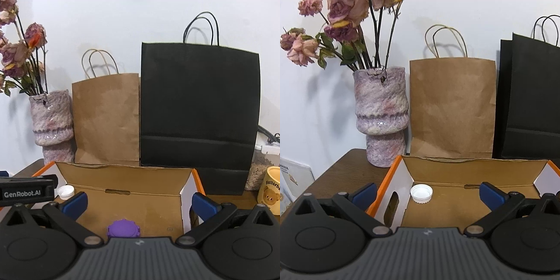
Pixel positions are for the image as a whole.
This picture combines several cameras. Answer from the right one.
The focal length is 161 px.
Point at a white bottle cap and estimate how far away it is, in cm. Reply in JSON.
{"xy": [421, 193], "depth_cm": 29.7}
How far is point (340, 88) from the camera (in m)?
0.46
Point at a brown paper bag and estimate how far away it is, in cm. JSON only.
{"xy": [451, 107], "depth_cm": 35.7}
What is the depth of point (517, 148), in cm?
31.7
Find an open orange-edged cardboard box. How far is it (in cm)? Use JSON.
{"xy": [473, 170], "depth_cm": 31.7}
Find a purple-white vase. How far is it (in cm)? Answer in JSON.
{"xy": [381, 116], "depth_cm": 33.4}
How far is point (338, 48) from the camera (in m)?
0.32
